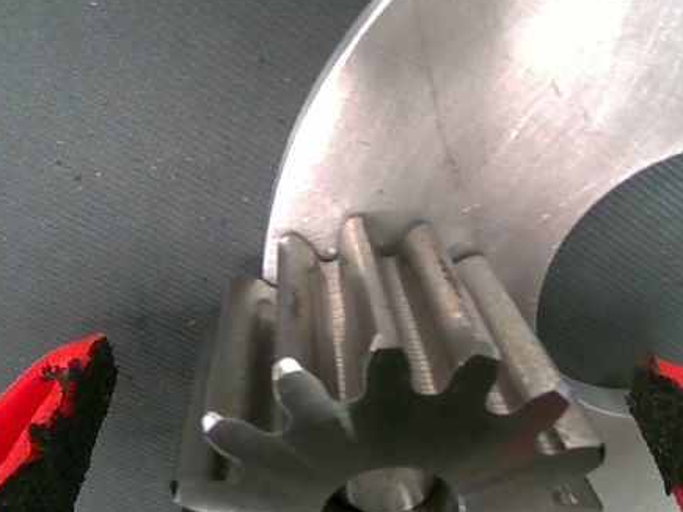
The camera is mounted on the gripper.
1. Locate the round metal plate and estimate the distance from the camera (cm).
(545,44), 8.1 centimeters
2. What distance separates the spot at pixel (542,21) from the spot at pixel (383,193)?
It's about 3.1 centimeters.
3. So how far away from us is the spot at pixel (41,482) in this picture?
The depth is 7.4 centimeters.
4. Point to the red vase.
I can't answer that: there isn't a red vase in the photo.
